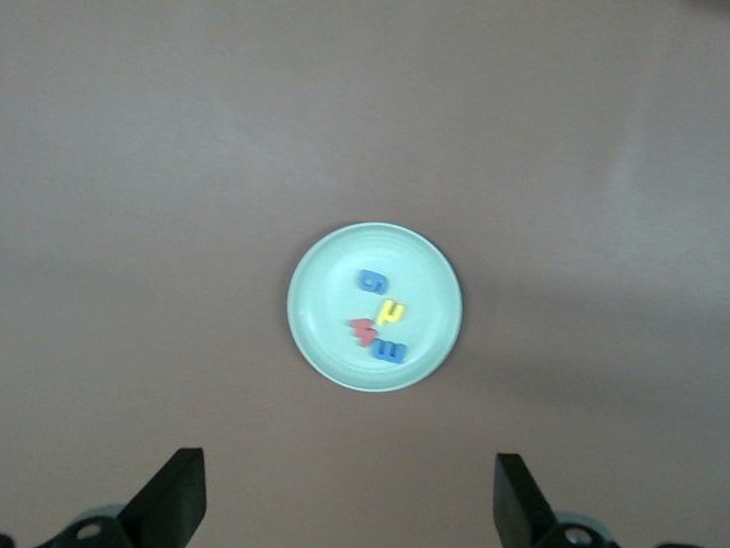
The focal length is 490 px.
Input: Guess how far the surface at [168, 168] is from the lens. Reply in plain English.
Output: The surface at [168, 168] sits 23.1 inches from the camera.
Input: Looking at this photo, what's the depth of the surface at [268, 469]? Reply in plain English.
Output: Along the camera's viewing axis, the surface at [268, 469] is 24.6 inches out.
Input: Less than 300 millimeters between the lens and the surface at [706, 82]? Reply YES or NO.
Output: NO
